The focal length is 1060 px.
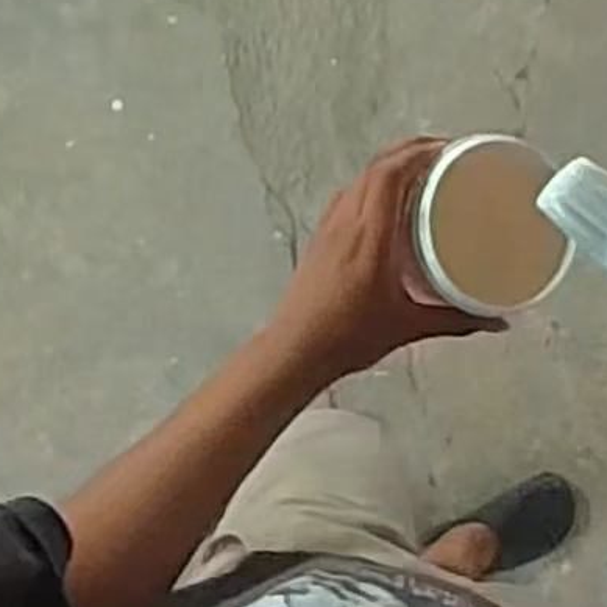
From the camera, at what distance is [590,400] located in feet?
5.08

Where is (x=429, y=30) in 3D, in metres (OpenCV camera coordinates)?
(0.193, -0.416, 1.604)

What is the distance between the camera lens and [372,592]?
500mm

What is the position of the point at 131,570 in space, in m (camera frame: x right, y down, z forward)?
(-0.088, 0.138, 0.561)

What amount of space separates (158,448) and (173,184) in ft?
3.60

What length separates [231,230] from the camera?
1622mm

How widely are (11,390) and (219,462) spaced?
1.12 metres

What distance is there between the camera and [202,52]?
164.5 centimetres

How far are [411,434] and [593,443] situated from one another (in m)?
0.27

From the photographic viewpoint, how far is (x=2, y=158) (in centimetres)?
166.5

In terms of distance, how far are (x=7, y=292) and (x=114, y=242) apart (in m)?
0.18

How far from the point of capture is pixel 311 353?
0.61m

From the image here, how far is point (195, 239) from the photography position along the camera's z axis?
5.348 ft

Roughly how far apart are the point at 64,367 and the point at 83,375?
3.0cm

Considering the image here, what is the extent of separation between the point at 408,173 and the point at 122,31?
114.9cm

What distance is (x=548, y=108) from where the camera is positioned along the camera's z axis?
1.58m

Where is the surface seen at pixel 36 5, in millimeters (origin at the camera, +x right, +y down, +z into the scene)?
(-410, -461, 1669)

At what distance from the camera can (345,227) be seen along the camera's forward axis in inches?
24.45
